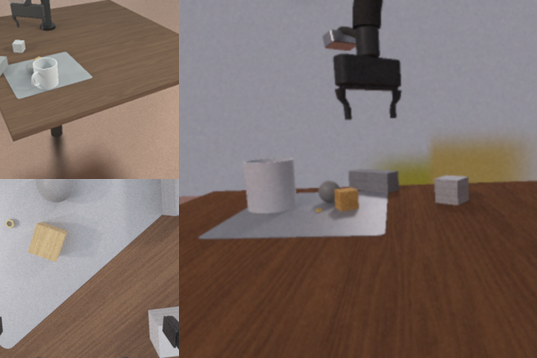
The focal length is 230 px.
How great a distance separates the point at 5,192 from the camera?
0.272m

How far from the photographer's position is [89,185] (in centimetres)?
27.2

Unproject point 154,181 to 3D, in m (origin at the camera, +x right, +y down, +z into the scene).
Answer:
(0.076, -0.102, 0.273)

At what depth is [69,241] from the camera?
0.289 m

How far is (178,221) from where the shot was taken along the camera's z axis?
0.287 meters

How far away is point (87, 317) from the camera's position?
0.317 metres

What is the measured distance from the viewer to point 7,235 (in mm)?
285

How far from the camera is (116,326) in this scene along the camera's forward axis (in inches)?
12.68

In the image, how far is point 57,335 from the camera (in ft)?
1.062

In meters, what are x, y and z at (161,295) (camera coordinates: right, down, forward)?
(0.097, 0.036, 0.312)

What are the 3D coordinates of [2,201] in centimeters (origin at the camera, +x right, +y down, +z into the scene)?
(-10.5, -8.0, 27.4)

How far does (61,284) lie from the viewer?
0.994 feet
